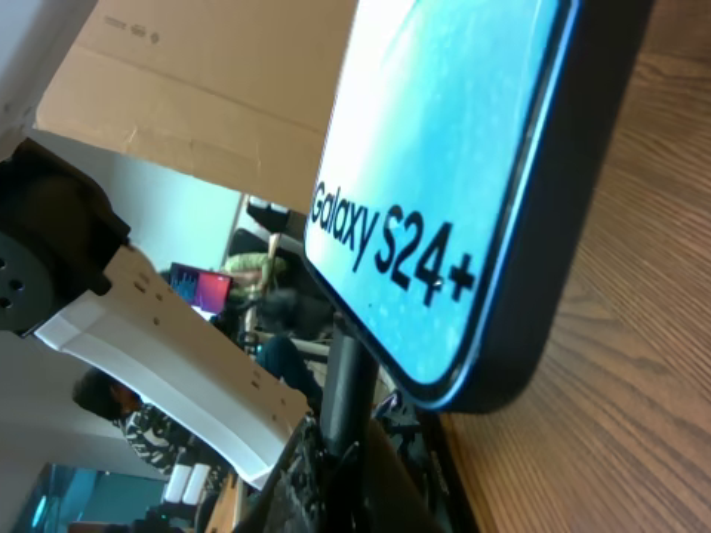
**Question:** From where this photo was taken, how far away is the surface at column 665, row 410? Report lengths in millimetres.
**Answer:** Looks like 260 mm.

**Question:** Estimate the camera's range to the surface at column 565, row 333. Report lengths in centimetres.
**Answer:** It's about 34.9 cm away.

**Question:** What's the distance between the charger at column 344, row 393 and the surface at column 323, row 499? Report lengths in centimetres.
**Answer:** My estimate is 2.1 cm.

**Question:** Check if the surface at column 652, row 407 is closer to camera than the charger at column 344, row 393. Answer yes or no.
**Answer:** No

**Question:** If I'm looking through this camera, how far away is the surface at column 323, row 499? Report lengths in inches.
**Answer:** The depth is 2.4 in.

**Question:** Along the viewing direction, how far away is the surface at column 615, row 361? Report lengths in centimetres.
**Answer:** That's 30.1 cm.

